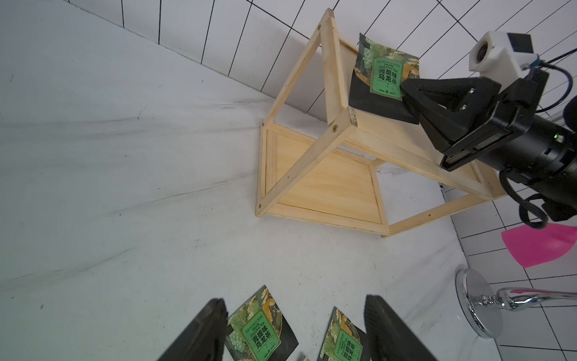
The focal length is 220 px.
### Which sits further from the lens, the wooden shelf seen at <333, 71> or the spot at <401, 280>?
The spot at <401, 280>

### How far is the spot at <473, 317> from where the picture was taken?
519 mm

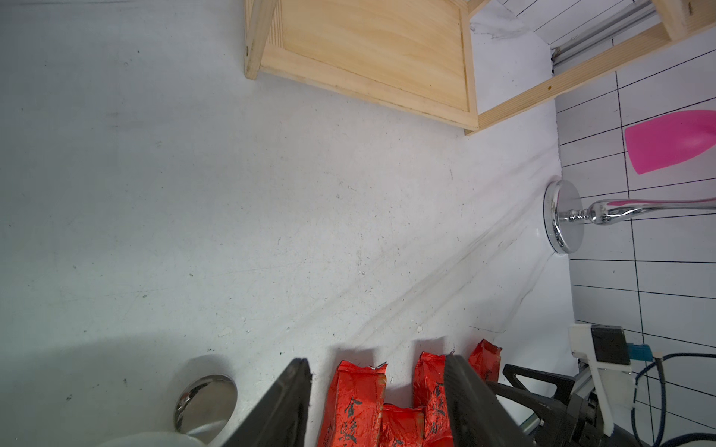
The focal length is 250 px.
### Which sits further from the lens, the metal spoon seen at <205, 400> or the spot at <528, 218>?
The spot at <528, 218>

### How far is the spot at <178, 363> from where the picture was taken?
175 mm

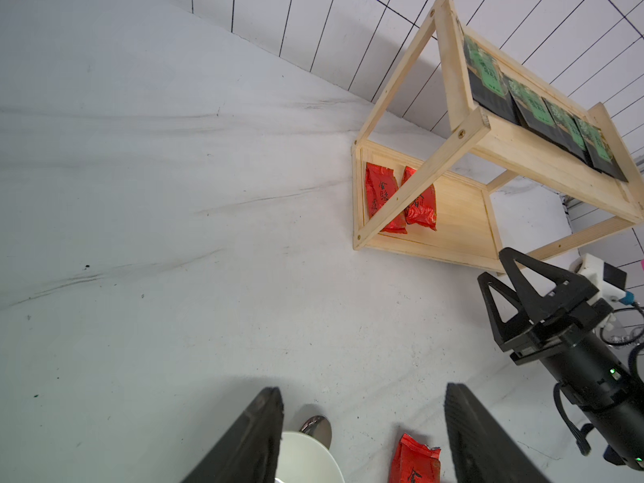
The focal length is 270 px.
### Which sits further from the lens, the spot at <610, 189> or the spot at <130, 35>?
The spot at <130, 35>

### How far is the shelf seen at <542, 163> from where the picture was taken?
238 mm

